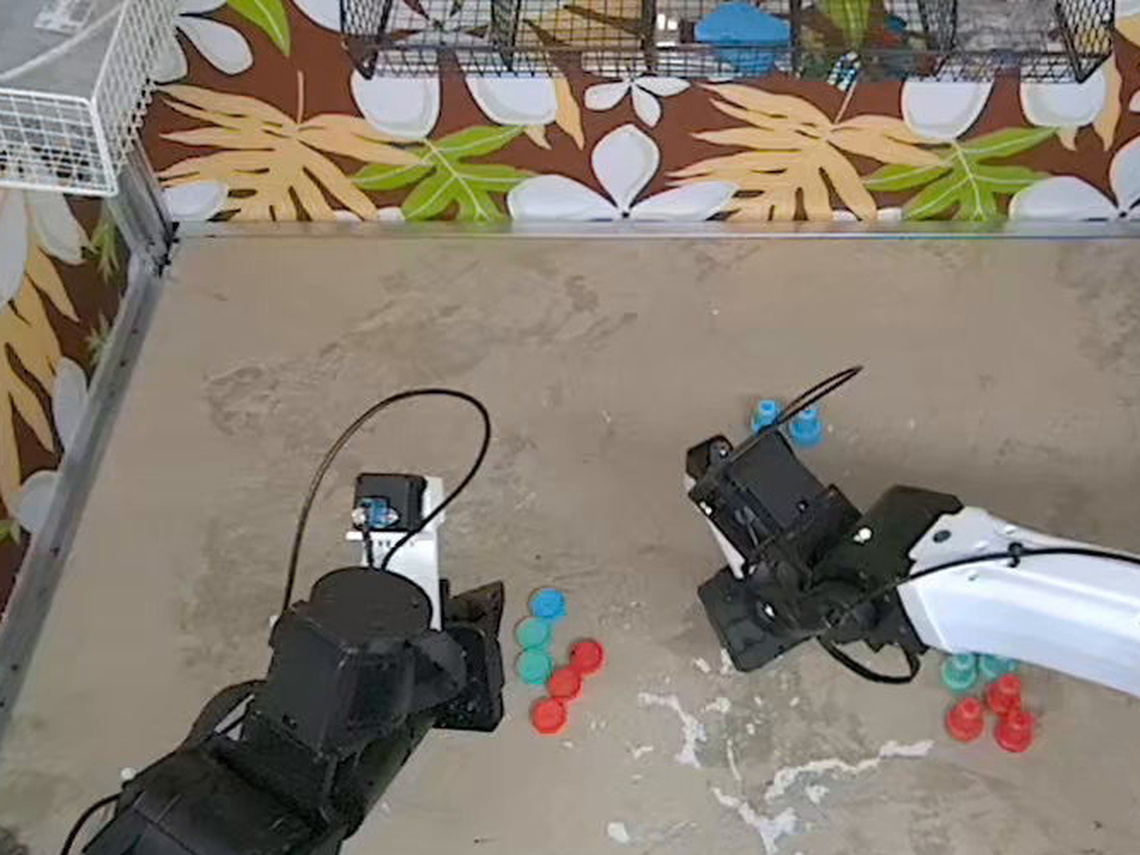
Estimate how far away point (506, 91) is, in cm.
115.2
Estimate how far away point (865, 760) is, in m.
0.90
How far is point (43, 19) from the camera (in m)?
0.87
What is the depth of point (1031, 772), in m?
0.90
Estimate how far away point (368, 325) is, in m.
1.16
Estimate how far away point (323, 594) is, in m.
0.57
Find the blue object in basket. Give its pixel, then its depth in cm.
(744, 36), 95.9 cm
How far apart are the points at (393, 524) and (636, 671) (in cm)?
34.8
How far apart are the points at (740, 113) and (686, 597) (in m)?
0.46
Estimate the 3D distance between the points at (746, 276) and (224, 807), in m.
0.76
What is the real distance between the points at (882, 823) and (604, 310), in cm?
52.0
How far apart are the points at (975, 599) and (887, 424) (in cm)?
47.5
